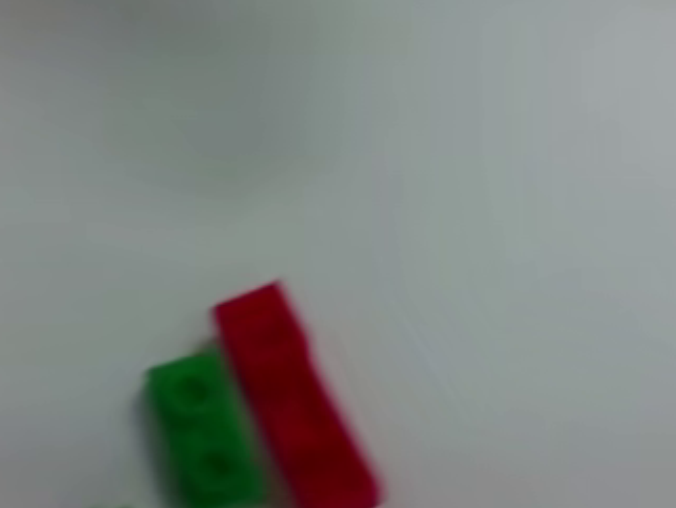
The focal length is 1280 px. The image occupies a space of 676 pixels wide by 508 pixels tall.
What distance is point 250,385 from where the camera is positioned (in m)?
0.244

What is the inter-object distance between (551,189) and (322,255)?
50mm

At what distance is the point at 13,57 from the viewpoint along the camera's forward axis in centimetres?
27.4

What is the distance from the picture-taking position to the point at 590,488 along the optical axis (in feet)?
0.827

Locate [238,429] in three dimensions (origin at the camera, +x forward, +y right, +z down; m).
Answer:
(0.240, -0.019, 0.033)

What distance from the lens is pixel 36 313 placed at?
0.839 ft

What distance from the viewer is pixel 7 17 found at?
0.907ft

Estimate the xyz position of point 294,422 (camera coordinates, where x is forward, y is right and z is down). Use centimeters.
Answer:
(24.3, -0.8, 3.2)

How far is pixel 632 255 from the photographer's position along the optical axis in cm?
26.8

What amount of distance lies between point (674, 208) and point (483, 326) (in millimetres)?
48

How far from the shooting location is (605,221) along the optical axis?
0.887 feet

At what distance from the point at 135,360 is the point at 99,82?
2.45 inches

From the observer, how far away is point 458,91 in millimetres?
278

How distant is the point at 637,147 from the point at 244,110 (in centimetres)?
8.3

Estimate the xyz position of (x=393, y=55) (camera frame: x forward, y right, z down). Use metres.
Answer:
(0.280, 0.012, -0.043)

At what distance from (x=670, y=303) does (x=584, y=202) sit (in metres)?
0.027

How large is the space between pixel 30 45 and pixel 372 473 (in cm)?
11.9

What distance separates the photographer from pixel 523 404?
257 mm
